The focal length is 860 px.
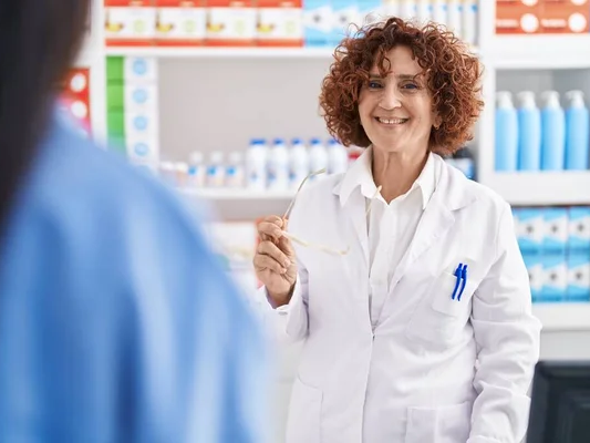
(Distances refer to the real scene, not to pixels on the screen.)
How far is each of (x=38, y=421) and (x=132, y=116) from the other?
9.23 feet

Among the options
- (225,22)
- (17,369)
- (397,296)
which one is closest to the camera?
(17,369)

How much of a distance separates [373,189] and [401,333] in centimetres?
33

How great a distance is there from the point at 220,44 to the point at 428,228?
1.51 metres

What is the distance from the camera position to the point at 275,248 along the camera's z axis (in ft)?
5.92

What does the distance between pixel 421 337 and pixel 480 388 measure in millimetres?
177

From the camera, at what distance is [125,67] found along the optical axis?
10.2 ft

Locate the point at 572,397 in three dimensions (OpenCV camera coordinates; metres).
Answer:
(0.30, 0.19, 0.93)

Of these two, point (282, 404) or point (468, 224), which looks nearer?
point (468, 224)

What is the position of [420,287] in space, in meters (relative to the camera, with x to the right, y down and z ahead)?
(0.27, 0.14, 1.85)

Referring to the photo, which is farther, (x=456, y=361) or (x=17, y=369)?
(x=456, y=361)

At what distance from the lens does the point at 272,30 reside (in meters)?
3.14

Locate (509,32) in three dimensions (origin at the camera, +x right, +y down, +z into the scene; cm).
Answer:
(80, -71, 323)

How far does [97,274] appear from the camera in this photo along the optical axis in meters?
0.37

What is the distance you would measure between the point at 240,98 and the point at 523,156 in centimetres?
114

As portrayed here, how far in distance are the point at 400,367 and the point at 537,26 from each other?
1856 millimetres

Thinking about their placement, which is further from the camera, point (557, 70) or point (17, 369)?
point (557, 70)

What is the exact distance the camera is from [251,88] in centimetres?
349

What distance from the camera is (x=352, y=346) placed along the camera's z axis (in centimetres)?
188

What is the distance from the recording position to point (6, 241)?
14.8 inches

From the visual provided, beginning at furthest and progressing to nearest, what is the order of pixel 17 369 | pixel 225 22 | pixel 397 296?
pixel 225 22
pixel 397 296
pixel 17 369

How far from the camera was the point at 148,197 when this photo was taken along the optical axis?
0.39 metres

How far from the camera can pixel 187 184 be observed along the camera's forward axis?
0.45 m
